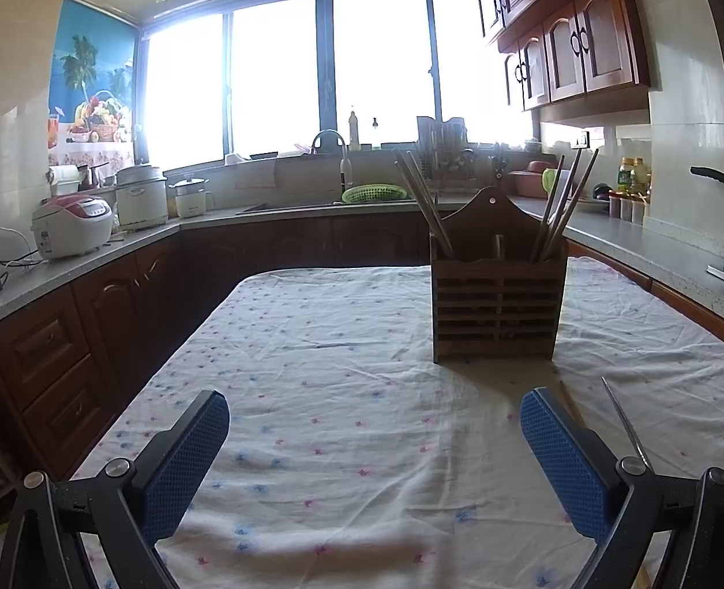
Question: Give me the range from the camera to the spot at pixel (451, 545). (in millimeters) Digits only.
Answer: 178

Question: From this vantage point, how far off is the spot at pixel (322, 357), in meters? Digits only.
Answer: 0.419

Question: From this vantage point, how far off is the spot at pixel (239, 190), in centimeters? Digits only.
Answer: 194.1

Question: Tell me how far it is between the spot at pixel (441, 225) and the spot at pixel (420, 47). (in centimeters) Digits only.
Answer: 211.7

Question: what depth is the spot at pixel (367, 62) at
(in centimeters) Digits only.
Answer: 187.5

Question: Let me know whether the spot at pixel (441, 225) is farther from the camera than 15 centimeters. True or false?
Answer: True.

